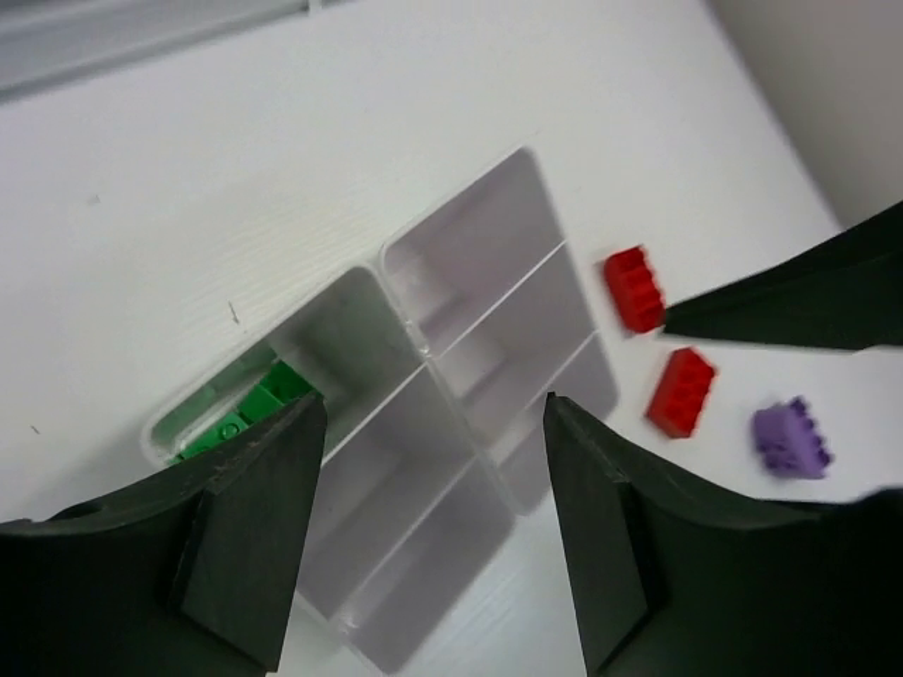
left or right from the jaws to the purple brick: Right
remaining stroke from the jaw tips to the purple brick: 126 mm
